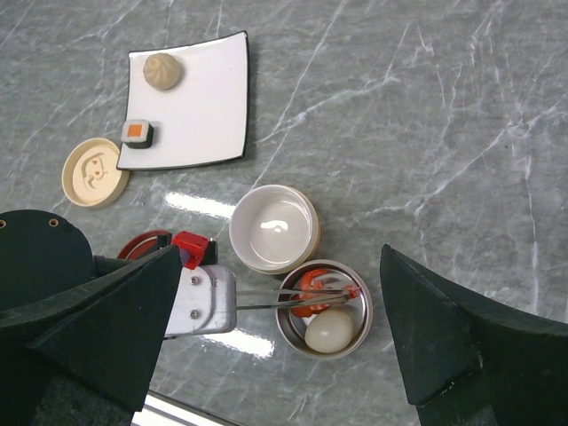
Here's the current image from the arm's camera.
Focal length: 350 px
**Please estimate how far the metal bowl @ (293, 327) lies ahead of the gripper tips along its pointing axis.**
about 3.5 in

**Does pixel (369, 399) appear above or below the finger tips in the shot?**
below

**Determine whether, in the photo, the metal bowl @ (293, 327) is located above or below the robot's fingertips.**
below

